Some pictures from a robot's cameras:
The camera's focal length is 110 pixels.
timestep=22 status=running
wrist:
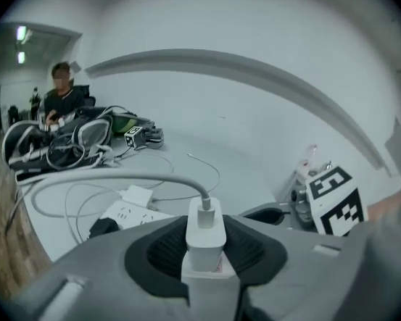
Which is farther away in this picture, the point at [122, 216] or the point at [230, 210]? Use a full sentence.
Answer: Looking at the point at [122, 216] and the point at [230, 210], the one further back is the point at [230, 210].
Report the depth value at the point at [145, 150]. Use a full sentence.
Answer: The distance between the lens and the point at [145, 150] is 48.1 centimeters.
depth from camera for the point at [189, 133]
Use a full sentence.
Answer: The point at [189, 133] has a depth from the camera of 107.4 centimeters.
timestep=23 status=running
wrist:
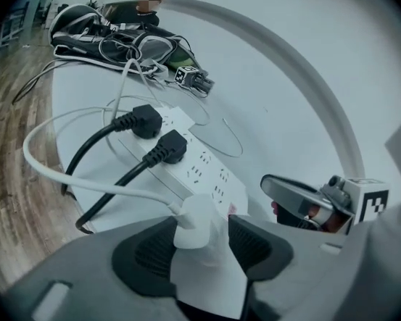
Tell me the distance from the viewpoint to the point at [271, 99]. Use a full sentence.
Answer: Looking through the camera, the point at [271, 99] is about 77.1 centimeters away.
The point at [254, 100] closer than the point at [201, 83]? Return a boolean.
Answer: false
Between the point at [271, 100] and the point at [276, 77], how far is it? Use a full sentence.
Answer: distance from the point at [276, 77] to the point at [271, 100] is roughly 21.7 centimeters
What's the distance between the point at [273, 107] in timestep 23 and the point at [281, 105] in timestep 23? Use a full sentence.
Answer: The actual distance between the point at [273, 107] in timestep 23 and the point at [281, 105] in timestep 23 is close to 7.8 centimeters.
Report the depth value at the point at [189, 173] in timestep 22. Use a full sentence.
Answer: The z-distance from the camera to the point at [189, 173] in timestep 22 is 38.8 centimeters.
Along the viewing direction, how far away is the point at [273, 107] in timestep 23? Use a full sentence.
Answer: Judging by eye, the point at [273, 107] in timestep 23 is 78.6 centimeters from the camera.
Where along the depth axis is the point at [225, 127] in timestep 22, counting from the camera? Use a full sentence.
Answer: Judging by eye, the point at [225, 127] in timestep 22 is 96.7 centimeters from the camera.
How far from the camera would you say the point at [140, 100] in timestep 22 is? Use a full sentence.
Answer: The camera is separated from the point at [140, 100] in timestep 22 by 110.3 centimeters.
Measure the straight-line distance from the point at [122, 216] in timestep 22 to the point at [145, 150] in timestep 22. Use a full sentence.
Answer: The vector from the point at [122, 216] in timestep 22 to the point at [145, 150] in timestep 22 has a length of 38.6 centimeters.
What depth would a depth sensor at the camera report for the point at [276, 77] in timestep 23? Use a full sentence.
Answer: The point at [276, 77] in timestep 23 lies at roughly 68.5 centimeters from the camera.
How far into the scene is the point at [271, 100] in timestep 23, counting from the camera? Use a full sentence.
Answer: From the lens, the point at [271, 100] in timestep 23 is about 77.9 centimeters away.
